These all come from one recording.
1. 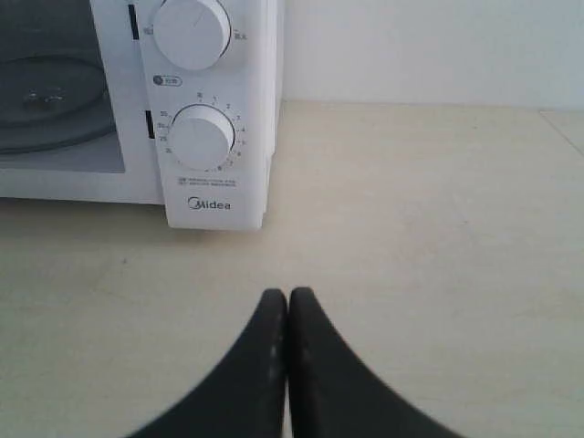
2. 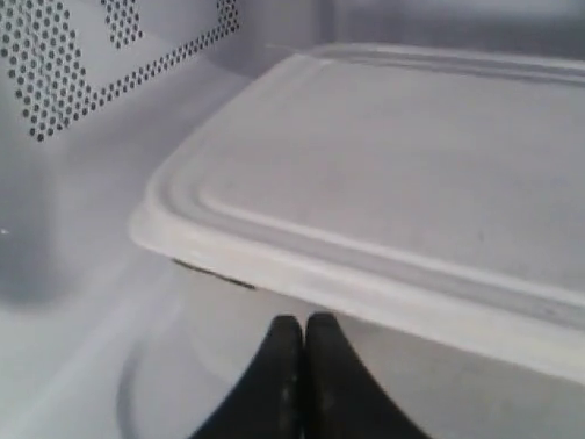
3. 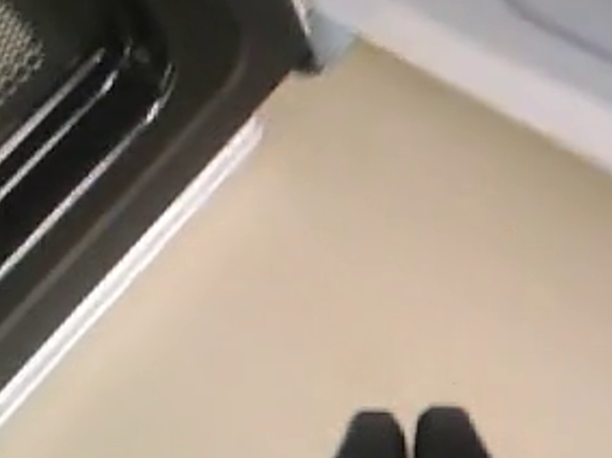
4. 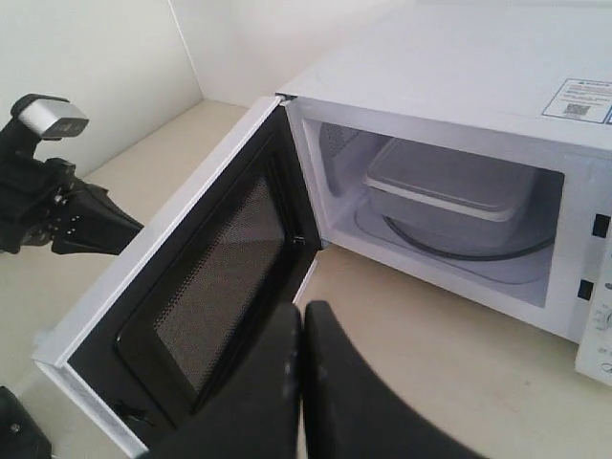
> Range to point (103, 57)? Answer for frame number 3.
0.294 m.
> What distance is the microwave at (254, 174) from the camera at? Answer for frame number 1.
0.346 m.
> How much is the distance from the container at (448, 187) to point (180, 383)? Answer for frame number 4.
0.355 m.
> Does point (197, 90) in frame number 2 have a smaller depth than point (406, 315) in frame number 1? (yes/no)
Yes.
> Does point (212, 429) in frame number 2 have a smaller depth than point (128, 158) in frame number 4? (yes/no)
Yes.
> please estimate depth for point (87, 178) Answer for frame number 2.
0.207 m.
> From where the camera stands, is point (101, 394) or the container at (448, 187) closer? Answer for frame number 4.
Point (101, 394).
